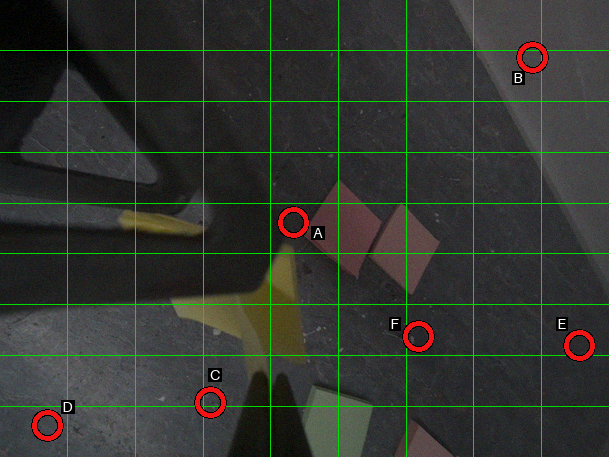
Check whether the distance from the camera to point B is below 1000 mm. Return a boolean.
True
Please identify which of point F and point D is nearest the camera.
Point D
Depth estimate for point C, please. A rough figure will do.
About 301 mm
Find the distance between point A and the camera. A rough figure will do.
About 339 mm
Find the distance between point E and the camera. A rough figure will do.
About 557 mm
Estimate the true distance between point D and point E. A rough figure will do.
About 727 mm
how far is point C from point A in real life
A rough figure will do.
About 186 mm
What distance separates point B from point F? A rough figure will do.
About 394 mm
